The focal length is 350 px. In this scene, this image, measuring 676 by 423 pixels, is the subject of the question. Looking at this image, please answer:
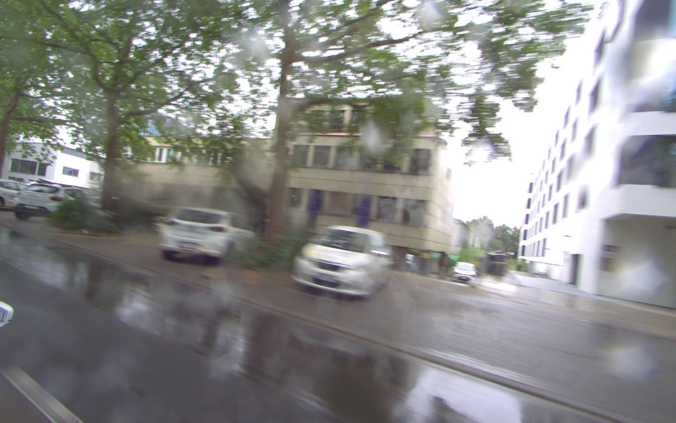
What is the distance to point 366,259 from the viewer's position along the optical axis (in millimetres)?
7320

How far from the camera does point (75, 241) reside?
9885 millimetres

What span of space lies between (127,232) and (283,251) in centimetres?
788

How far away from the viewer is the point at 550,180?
41.8 meters

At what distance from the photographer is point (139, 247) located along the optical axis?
1081 centimetres

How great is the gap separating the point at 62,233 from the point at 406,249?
15475mm

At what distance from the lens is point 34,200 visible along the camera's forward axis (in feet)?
43.3

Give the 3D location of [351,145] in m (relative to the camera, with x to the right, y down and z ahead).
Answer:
(0.54, -3.36, 16.16)

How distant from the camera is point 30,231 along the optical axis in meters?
11.0

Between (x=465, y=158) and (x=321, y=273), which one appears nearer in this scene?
(x=321, y=273)

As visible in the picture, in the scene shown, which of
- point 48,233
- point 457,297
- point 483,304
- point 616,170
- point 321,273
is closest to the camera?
point 321,273

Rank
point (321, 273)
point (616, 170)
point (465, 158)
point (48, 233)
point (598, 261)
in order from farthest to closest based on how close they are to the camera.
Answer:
point (598, 261) → point (616, 170) → point (465, 158) → point (48, 233) → point (321, 273)

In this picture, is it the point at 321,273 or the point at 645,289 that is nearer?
the point at 321,273

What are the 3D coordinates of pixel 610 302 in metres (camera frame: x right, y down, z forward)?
(11.11, 3.22, 14.24)

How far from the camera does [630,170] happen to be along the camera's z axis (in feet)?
48.6

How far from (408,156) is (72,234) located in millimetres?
13636

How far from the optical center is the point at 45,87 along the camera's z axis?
17942mm

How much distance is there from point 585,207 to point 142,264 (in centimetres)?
2412

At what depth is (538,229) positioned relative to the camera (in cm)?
4875

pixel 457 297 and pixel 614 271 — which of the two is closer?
pixel 457 297

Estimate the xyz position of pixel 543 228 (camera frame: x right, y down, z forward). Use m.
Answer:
(24.71, 0.88, 42.02)

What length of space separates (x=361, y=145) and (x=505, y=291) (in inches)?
305

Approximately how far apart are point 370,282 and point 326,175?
1580cm
